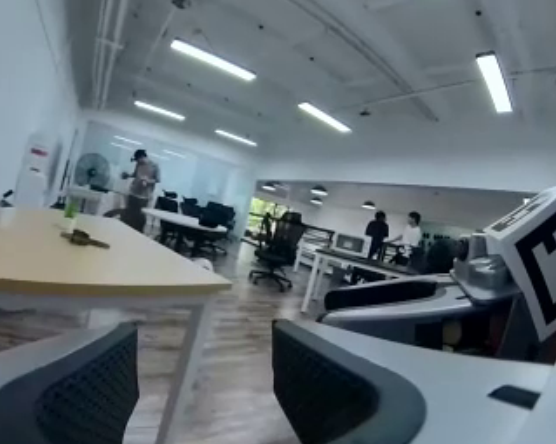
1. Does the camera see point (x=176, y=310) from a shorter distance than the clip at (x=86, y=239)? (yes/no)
no
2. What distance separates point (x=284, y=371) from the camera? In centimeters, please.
10
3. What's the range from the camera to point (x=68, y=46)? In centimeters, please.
225
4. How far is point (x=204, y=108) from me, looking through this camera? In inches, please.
204
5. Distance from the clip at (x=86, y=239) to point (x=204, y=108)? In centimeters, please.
525
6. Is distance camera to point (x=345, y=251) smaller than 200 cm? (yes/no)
no
